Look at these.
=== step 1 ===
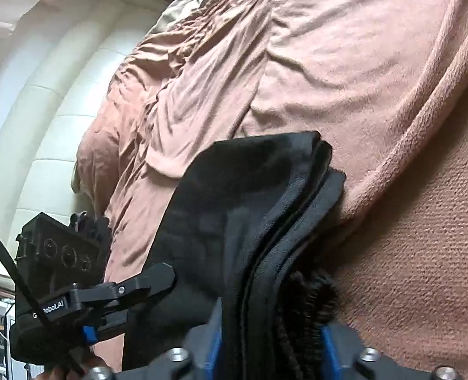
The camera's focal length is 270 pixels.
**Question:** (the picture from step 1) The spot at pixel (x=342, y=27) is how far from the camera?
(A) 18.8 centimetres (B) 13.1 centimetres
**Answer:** A

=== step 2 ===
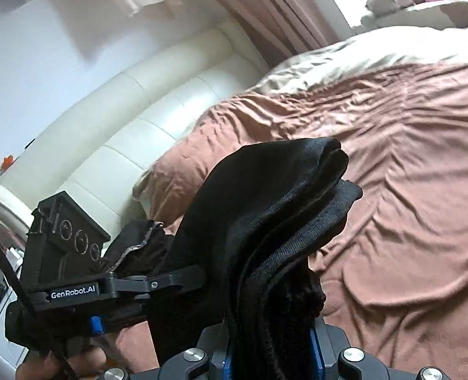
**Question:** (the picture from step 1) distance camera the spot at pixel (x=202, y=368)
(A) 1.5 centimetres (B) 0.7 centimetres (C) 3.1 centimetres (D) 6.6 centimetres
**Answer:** D

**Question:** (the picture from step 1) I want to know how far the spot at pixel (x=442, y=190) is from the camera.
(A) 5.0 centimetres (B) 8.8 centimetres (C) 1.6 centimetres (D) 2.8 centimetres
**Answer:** B

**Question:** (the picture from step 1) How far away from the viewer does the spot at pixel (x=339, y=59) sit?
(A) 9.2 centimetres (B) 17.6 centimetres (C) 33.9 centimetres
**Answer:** B

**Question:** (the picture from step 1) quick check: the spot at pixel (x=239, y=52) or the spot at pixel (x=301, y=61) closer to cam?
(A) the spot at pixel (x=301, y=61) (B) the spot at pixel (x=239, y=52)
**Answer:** A

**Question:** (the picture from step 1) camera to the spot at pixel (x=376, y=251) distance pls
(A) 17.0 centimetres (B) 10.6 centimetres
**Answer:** B

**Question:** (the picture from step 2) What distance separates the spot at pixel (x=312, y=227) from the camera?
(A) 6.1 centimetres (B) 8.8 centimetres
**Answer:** B

